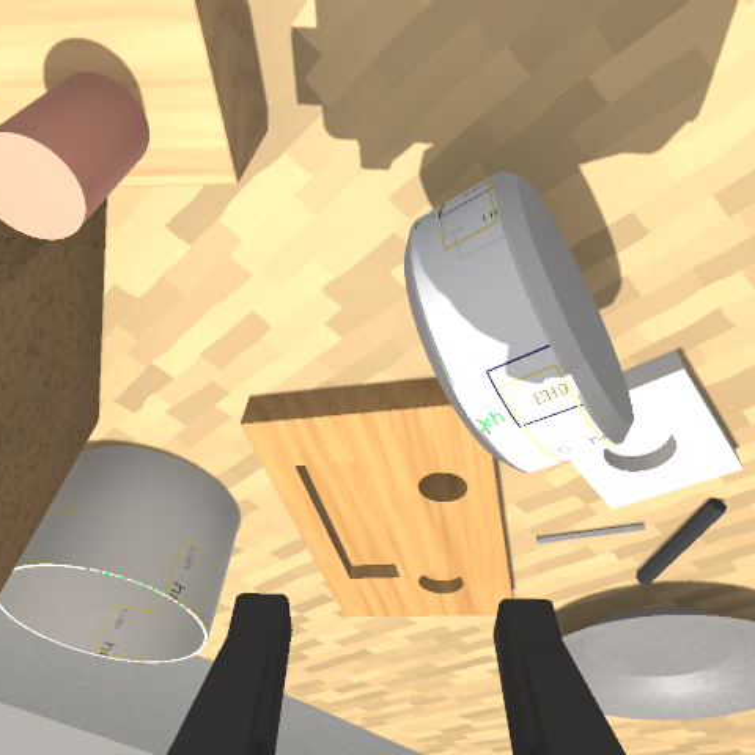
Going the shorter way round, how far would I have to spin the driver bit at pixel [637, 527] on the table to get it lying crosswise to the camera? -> ~22°
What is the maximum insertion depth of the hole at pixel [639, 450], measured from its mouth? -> ~0.9 centimeters
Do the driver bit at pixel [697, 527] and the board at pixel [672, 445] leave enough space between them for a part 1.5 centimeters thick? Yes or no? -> yes
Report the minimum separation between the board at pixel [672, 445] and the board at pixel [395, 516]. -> ~2.1 centimeters
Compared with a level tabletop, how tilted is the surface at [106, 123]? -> ~90°
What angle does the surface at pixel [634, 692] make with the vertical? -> ~64°
